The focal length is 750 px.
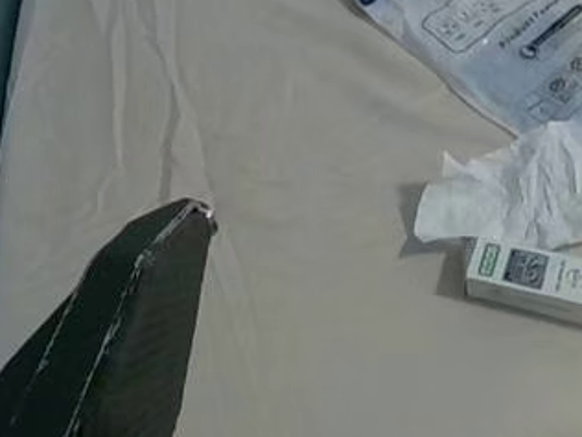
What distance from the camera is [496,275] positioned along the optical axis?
0.450m

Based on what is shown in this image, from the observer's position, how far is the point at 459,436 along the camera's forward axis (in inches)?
16.99

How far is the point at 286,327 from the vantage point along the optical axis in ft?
1.604

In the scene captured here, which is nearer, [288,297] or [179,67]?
[288,297]

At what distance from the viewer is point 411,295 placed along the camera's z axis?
48.4cm

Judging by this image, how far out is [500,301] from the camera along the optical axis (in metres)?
0.464

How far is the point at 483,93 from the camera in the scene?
56.6cm

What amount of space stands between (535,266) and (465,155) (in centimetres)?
12.0

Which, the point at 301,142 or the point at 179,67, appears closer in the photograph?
the point at 301,142

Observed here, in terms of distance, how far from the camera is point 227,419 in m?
0.464

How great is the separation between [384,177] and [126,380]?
1.537ft

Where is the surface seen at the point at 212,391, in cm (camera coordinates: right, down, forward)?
(-4.5, 10.2, 47.5)

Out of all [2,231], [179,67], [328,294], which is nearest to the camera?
[328,294]

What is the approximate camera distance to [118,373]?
8.0 cm

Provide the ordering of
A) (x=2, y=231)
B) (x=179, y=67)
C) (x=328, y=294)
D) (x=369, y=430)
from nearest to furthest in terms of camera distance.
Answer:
1. (x=369, y=430)
2. (x=328, y=294)
3. (x=2, y=231)
4. (x=179, y=67)

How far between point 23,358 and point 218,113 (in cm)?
53.5

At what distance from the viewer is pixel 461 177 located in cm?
51.0

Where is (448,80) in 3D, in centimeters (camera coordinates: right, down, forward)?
(12.3, -10.8, 58.1)

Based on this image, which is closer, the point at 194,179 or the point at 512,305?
the point at 512,305

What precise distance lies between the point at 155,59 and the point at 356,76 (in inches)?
6.86

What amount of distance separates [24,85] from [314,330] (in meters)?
0.336

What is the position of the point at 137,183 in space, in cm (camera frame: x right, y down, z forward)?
(-11.1, -2.7, 57.7)

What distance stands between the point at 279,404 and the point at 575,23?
370mm
